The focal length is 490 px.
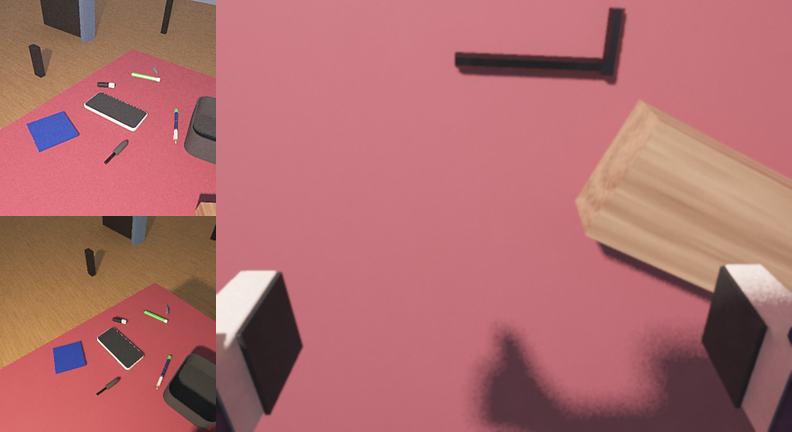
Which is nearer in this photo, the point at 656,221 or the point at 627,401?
the point at 656,221

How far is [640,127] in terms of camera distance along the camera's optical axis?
179 mm

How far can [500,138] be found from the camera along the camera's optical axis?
198 millimetres

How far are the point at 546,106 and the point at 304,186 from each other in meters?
0.11

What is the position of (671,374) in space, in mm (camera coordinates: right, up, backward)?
(90, -85, -262)

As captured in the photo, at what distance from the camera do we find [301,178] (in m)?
0.20

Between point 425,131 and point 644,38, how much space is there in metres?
0.09

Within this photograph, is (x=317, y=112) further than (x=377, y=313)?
No

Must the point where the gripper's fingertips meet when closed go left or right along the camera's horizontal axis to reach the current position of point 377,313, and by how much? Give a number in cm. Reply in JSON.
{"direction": "left", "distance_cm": 6.2}

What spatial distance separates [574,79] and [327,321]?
165mm

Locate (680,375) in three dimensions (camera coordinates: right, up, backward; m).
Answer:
(0.096, -0.086, -0.263)

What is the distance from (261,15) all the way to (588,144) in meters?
0.13

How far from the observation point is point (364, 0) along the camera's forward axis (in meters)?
0.17

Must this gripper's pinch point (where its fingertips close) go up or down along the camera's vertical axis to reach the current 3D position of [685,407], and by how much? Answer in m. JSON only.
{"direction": "down", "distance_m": 0.089}

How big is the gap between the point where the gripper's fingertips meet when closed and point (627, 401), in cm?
20.0

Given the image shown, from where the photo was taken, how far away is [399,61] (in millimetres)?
183

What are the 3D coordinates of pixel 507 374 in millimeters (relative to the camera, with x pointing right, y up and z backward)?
(2, -85, -261)

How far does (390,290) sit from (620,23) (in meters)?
0.15

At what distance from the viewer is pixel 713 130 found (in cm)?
19.7

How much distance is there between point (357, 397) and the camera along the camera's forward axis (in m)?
0.27

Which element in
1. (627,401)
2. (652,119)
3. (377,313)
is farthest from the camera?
(627,401)

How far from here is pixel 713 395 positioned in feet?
0.89

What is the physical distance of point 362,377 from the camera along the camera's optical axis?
0.26 metres

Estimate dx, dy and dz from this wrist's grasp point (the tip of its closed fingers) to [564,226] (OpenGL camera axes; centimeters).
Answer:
(2.8, 1.5, -11.3)

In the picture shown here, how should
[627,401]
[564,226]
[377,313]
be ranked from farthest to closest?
[627,401]
[377,313]
[564,226]

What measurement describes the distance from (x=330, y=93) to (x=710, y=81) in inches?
5.79
